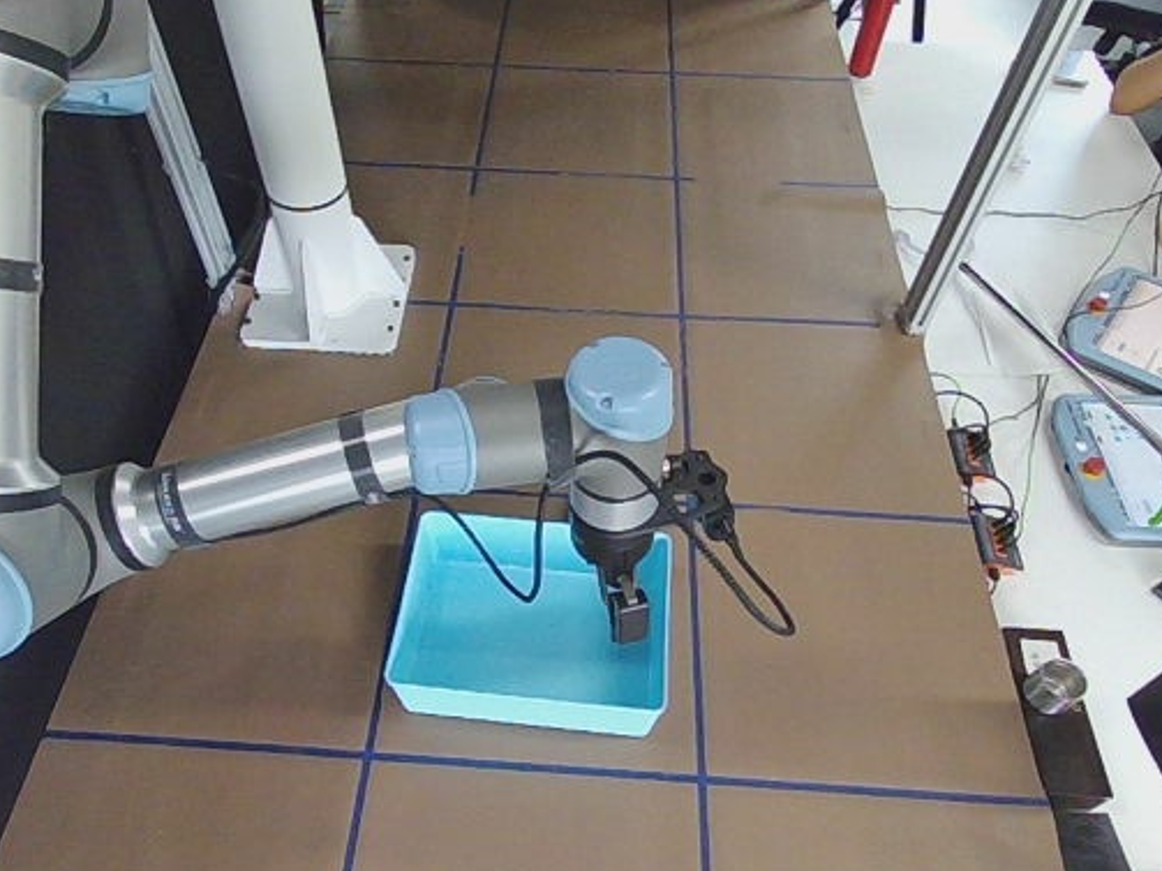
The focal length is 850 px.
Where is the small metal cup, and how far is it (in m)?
(1056, 685), 1.089 m
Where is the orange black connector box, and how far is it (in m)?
(971, 447), 1.383 m
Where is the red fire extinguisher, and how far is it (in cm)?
(879, 10), 199.4 cm
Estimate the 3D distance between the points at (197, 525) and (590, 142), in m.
1.37
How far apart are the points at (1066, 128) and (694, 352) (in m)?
1.31
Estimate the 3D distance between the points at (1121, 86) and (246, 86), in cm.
202.6
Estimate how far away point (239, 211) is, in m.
1.37
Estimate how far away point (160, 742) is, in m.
1.03
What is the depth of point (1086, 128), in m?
2.00
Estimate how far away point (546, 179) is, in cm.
169.7
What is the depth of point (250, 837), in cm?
97.0
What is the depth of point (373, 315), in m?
1.44
